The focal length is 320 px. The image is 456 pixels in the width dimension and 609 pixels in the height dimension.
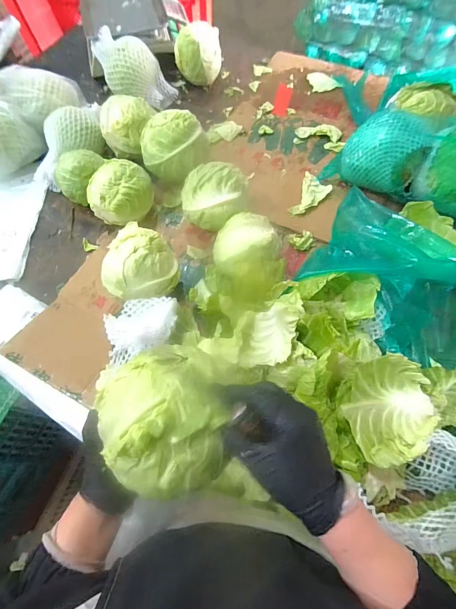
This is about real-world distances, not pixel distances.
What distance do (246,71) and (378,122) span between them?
566 mm

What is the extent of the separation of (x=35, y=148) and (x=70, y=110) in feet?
0.477

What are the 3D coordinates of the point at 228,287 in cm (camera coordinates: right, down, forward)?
(0.1, -3.0, 56.1)

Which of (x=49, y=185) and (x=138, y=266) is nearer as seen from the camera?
(x=138, y=266)

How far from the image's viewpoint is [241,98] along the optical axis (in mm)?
976

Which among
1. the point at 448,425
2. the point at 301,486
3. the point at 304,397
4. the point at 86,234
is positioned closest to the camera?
the point at 301,486

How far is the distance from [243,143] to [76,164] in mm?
428

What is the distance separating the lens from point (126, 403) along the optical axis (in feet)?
1.051

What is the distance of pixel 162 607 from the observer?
22.5 cm

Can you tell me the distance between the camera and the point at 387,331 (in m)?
0.600

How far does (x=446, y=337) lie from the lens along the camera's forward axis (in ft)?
1.964

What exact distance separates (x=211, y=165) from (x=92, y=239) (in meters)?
0.337

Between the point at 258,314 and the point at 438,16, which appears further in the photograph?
the point at 438,16

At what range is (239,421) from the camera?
29.2 cm

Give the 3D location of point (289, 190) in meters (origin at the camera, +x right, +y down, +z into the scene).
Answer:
(0.152, -0.278, 0.790)

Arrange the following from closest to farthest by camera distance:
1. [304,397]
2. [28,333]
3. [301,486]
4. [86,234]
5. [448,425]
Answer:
1. [301,486]
2. [304,397]
3. [448,425]
4. [28,333]
5. [86,234]

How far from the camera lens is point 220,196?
2.087ft

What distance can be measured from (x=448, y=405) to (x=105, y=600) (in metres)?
0.577

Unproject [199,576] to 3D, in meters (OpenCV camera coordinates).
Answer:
(-0.023, 0.219, 0.261)

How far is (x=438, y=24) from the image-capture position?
1.849 m

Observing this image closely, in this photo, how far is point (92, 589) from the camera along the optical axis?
241 millimetres

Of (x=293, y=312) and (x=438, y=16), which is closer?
(x=293, y=312)

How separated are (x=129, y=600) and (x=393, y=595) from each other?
20.6cm
